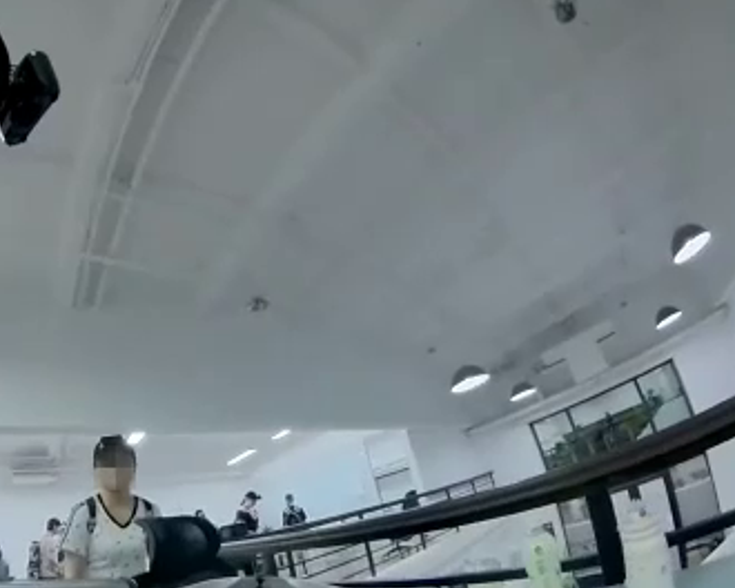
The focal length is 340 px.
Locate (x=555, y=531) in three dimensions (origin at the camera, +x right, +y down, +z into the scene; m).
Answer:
(5.082, 5.248, 6.937)

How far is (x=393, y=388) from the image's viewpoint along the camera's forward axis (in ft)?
19.162

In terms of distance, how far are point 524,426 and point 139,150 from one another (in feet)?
28.686

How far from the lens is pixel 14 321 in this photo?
2.105 m

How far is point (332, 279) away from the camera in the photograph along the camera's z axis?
14.115ft

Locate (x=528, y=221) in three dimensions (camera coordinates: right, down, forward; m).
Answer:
(2.124, -1.008, 4.714)

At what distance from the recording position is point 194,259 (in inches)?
125.76

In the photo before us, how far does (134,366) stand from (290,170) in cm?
242.0

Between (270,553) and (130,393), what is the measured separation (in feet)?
7.775

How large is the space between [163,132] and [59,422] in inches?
102.82

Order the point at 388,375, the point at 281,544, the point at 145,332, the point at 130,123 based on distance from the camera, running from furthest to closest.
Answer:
the point at 388,375 > the point at 145,332 > the point at 130,123 > the point at 281,544

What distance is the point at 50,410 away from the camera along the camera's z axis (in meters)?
1.979

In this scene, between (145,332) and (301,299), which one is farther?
(301,299)

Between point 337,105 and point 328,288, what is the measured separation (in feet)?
7.161

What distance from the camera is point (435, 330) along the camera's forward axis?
19.928 feet

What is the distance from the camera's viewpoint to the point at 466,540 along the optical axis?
541.6 cm

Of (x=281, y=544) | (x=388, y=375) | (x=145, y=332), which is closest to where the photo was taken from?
(x=281, y=544)

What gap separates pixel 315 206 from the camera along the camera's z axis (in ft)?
11.214

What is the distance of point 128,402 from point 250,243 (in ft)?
6.663

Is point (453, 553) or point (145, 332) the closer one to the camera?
point (145, 332)

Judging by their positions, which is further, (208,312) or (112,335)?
(208,312)

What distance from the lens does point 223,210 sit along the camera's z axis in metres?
2.987

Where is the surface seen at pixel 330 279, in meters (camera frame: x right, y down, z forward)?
(-0.442, -0.185, 4.283)
